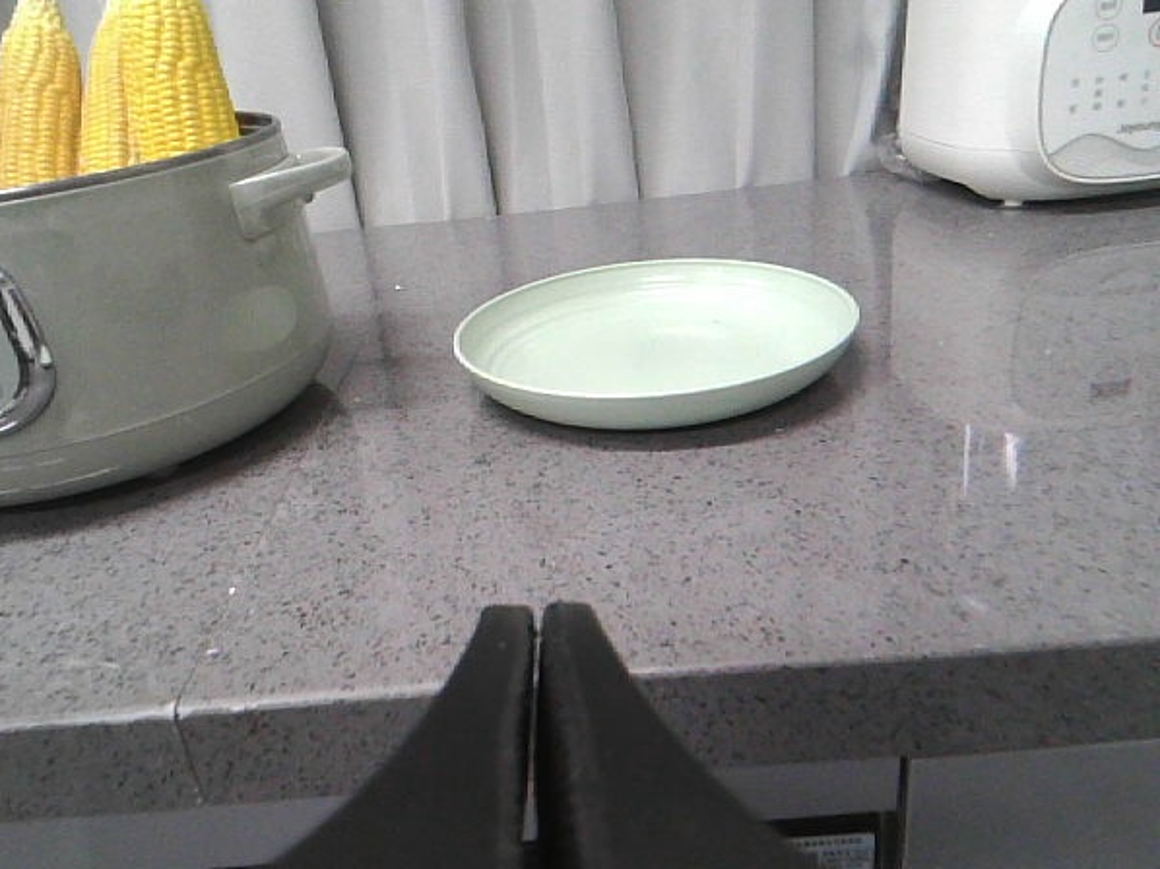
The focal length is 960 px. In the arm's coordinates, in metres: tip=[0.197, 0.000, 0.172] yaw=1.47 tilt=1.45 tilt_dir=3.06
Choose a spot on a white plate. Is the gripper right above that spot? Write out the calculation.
White plate: at (676, 340)
Going straight down, the gripper lands: below the image
Offset right in the image ≈ 0.062 m
Offset up in the image ≈ 0.380 m
Image right, in the arm's axes = (cos(yaw), sin(yaw)) = (cos(1.47), sin(1.47)) = (0.101, 0.995)
Image up, in the arm's axes = (-sin(yaw), cos(yaw)) = (-0.995, 0.101)
Move = offset right · image right + offset up · image up = 0.062 · (0.101, 0.995) + 0.380 · (-0.995, 0.101) = (-0.372, 0.100) m
Goal = tip + move = (0.197, 0.000) + (-0.372, 0.100) = (-0.175, 0.100) m
Distance to move = √((-0.372)² + 0.100²) = 0.385 m
Lined up (within 0.02 m)? 0.385 ≥ 0.02, so no
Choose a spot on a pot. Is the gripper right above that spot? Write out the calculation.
Pot: at (119, 319)
Going straight down, the gripper lands: below the image
Offset right in the image ≈ -0.168 m
Offset up in the image ≈ 0.266 m
Image right, in the arm's axes = (cos(yaw), sin(yaw)) = (cos(1.47), sin(1.47)) = (0.101, 0.995)
Image up, in the arm's axes = (-sin(yaw), cos(yaw)) = (-0.995, 0.101)
Move = offset right · image right + offset up · image up = -0.168 · (0.101, 0.995) + 0.266 · (-0.995, 0.101) = (-0.282, -0.140) m
Goal = tip + move = (0.197, 0.000) + (-0.282, -0.140) = (-0.085, -0.140) m
Distance to move = √((-0.282)² + (-0.140)²) = 0.315 m
Lined up (within 0.02 m)? 0.315 ≥ 0.02, so no
